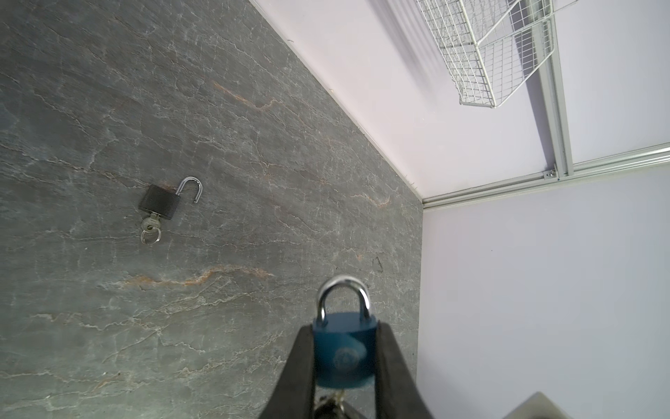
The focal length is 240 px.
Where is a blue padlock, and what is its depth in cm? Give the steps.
Location: (343, 332)
Endpoints: (313, 330), (375, 333)
Span in the image = sqrt((375 - 313)^2 + (333 - 330)^2) = 62 px
Actual span ≈ 2.3 cm
Depth = focal length * actual span / span in the image = 240 * 2.3 / 62 = 8.9 cm
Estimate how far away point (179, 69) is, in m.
0.321
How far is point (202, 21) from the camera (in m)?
0.357
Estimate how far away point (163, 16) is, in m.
0.318
